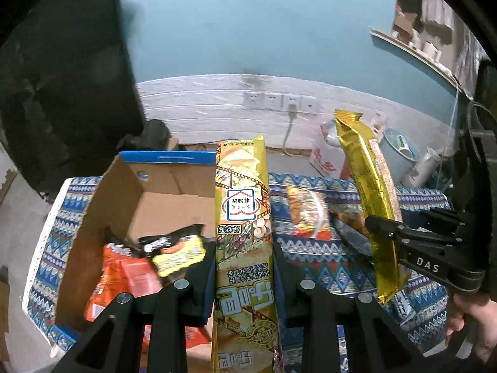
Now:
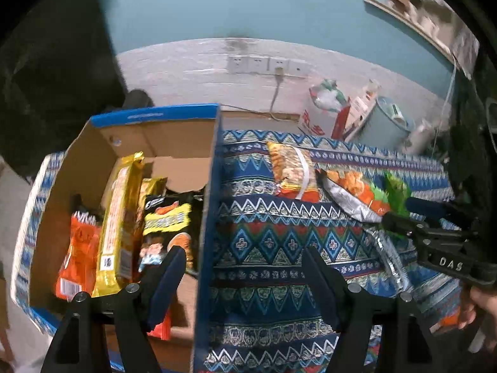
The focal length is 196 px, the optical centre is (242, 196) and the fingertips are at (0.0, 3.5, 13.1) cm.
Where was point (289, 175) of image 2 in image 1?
[305, 218]
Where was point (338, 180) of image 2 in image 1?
[348, 220]
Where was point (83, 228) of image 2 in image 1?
[118, 258]
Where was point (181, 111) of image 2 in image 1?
[210, 156]
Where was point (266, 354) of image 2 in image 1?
out of view
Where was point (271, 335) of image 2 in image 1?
[286, 357]
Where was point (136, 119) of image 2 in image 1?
[167, 160]
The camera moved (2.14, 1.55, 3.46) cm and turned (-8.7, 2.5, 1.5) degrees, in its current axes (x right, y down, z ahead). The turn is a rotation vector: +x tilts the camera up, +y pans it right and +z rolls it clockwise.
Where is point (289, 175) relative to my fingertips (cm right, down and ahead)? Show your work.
Same point in image 1: (305, 218)
Lens distortion: small
Corrected for the turn = (305, 218) rotated by (8.7, -2.5, -1.5) degrees = (296, 187)
Shift in y = 187 - 175 = 12 px
Pixels from centre = 187 - 196 = -9 px
Depth = (focal length · move down - pixels from centre · move ahead) / shift = (196 · 1.55 - (-9) · 3.46) / 12 = (303.8 - (-31.14)) / 12 = 334.94 / 12 = 27.9 cm
Right of the camera = (x - centre x) · depth / focal length = (289 - 242) · 27.9 / 196 = 6.7 cm
Down from the camera = (y - centre y) · depth / focal length = (175 - 196) · 27.9 / 196 = -3.0 cm
From the fingertips = (right, down, depth) - fingertips = (6.7, -3.0, 27.9) - (0.0, 3.5, 13.1) = (6.7, -6.5, 14.8) cm
Is that point where the fingertips would close? no
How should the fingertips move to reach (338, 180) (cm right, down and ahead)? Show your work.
Same point in image 1: (348, 220)
Lens distortion: too large to triangulate
Estimated depth ≈ 26.2 cm
Right of the camera ≈ 14.0 cm
Down from the camera ≈ -2.4 cm
From the fingertips = (right, down, depth) - fingertips = (14.0, -2.4, 26.2) - (0.0, 3.5, 13.1) = (14.0, -5.9, 13.1) cm
Is that point where the fingertips would close? no
